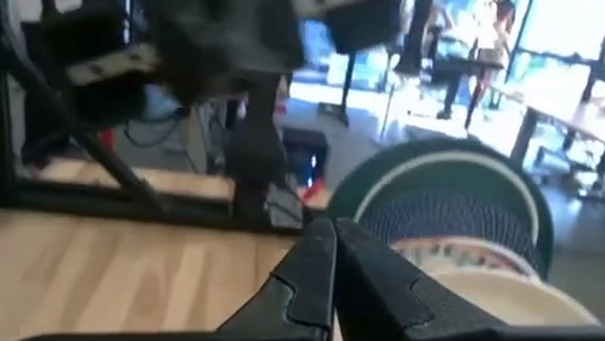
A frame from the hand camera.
What is the distance between the camera and the spot at pixel 338,120 in centimeters? Round it. Digits only.
Answer: 423
Let me know the depth of the spot at pixel 562,221. Report lengths in centimeters. Round it. Digits only.
Answer: 296
What's the distance between the spot at pixel 134,321 and the spot at pixel 235,146 in centimeters? Round it. Digits only.
Answer: 26
how far the spot at pixel 360,307 from the spot at pixel 338,120
Report lengths in centimeters. Round it. Digits only.
Answer: 420
Hey, which is nearer the camera, the spot at pixel 134,321 or the spot at pixel 270,217?
Answer: spot at pixel 134,321
